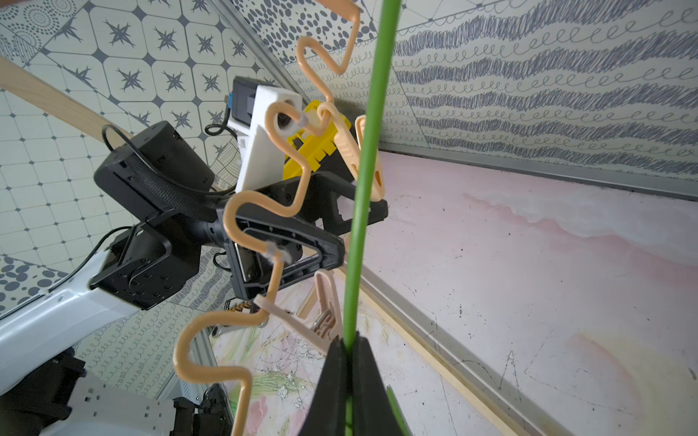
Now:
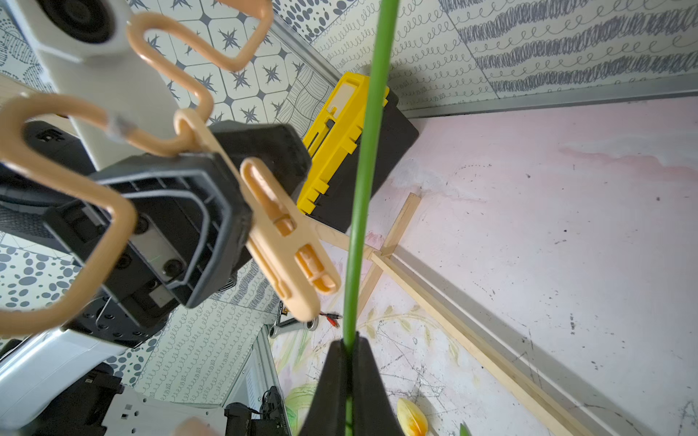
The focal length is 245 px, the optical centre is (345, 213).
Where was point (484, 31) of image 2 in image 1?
[423, 102]
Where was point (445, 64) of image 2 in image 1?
[395, 115]
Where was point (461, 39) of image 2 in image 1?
[408, 102]
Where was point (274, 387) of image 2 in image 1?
[216, 384]
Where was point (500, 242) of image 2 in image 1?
[422, 255]
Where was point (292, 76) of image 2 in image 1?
hidden
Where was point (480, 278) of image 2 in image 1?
[407, 280]
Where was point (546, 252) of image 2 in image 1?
[450, 263]
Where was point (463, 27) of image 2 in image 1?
[410, 95]
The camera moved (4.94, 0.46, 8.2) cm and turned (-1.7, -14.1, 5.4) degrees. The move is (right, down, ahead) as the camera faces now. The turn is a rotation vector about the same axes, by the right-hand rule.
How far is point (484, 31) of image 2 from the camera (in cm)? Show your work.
Same point in image 1: (423, 102)
Lens distortion: small, but non-square pixels can throw off triangulation
Depth ≈ 35.2 cm
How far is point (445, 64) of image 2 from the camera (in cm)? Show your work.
Same point in image 1: (395, 115)
Lens distortion: small, but non-square pixels can throw off triangulation
Depth ≈ 44.7 cm
